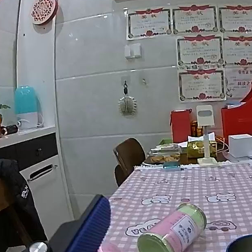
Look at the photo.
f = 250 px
Question: does the camera sit more than 400 centimetres from point (72, 173)
Answer: no

Question: What's the camera depth reading for point (75, 210), in cm? Round it. Say it as you would aloud.
Answer: one hundred seventy-four centimetres

Question: Quick one: depth of point (247, 38), in cm? Round it. Say it as you would aloud.
Answer: one hundred thirty-two centimetres

Question: Which has the lower depth value, the pink-and-green tin @ (173, 234) or point (24, 156)?
Answer: the pink-and-green tin @ (173, 234)

Question: How much is the distance from point (217, 41) to the pink-and-green tin @ (173, 234), in cm? Round it. Say it as you would aloud.
Answer: one hundred thirty centimetres

Question: please estimate depth for point (26, 108)
Answer in cm. Round it. Say it as you would aloud.
Answer: one hundred fifty-nine centimetres

